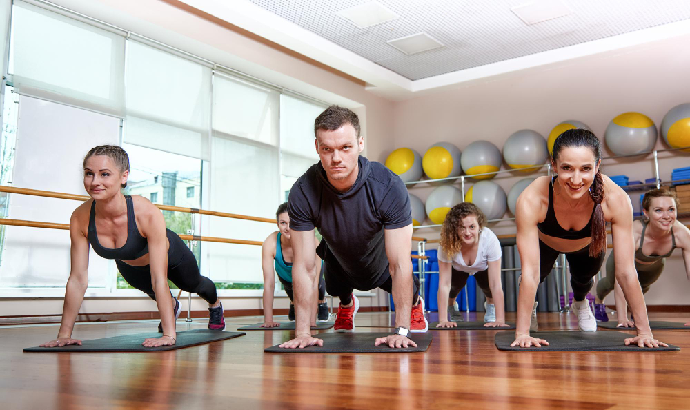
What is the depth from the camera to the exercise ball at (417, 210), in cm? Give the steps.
Edges: (413, 194), (416, 226)
Real span across the line of sight ~ 39.5 cm
Apparent span = sqrt((416 - 413)**2 + (226 - 194)**2) = 32 px
Focal length ~ 560 px
Distance from the camera = focal length * real span / apparent span = 560 * 39.5 / 32 = 691.2 cm
